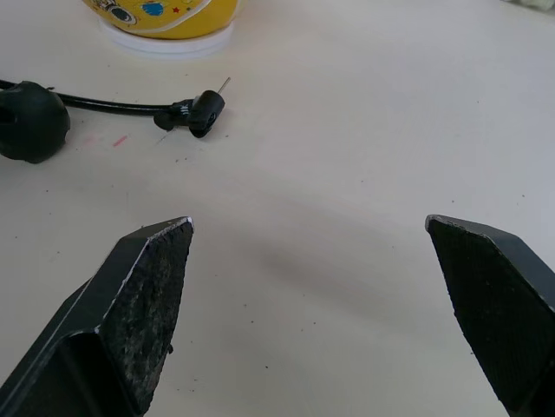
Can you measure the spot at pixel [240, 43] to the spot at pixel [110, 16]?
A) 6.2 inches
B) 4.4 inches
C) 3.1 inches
B
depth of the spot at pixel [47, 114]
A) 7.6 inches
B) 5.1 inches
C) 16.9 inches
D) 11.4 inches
A
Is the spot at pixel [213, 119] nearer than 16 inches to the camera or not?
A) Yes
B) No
A
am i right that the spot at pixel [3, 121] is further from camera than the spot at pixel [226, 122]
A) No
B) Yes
A
